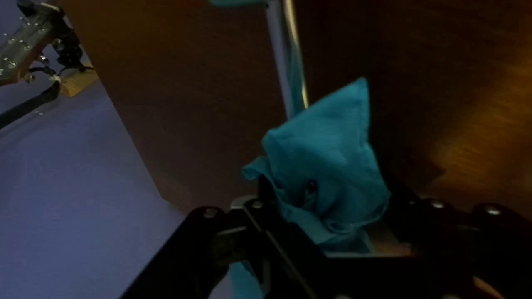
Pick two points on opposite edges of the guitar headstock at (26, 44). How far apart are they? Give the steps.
Actual span ~ 6.0 cm
Endpoints: (12, 33), (39, 55)
Apparent span = sqrt((39 - 12)**2 + (55 - 33)**2) = 35 px
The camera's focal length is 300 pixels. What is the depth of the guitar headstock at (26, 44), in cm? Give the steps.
Depth = focal length * actual span / apparent span = 300 * 6.0 / 35 = 51.4 cm
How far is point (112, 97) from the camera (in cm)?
28.1
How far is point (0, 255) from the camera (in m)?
0.41
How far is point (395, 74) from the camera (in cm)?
12.1
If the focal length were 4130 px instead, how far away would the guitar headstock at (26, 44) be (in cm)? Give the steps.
Depth = focal length * actual span / apparent span = 4130 * 6.0 / 35 = 708.0 cm
